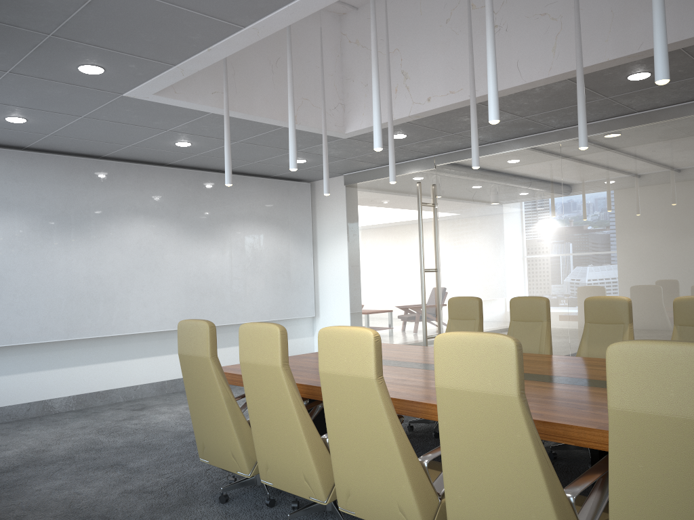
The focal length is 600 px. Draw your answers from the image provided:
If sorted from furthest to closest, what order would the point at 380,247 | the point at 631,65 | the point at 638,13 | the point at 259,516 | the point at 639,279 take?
the point at 380,247, the point at 639,279, the point at 631,65, the point at 638,13, the point at 259,516

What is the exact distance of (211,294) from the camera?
9.57 metres

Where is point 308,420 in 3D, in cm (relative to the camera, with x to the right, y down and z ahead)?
(-24, 99, 371)

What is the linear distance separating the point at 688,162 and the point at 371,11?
436cm

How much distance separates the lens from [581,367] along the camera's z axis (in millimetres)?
4746

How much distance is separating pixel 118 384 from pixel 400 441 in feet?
21.7

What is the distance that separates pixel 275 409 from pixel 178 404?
4.99m

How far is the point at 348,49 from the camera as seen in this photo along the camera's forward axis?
754cm

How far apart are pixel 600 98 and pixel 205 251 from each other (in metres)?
6.04

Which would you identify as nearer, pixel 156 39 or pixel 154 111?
pixel 156 39

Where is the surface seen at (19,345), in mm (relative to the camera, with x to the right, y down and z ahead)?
(-4226, 1106, 7752)

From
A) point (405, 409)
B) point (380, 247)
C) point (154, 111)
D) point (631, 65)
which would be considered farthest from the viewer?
point (380, 247)

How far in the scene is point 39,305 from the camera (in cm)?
775

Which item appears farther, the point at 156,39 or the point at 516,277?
the point at 516,277

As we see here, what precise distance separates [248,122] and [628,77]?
4013 millimetres

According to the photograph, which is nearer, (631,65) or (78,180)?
(631,65)

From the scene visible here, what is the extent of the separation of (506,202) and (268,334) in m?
5.56

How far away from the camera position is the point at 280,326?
3.70 meters

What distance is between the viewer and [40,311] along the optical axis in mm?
7757

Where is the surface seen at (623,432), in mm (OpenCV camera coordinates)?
(1028, 642, 2238)

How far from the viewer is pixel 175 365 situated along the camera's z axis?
930 cm

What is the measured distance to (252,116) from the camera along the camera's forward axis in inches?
262

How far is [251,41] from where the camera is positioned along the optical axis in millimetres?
4567
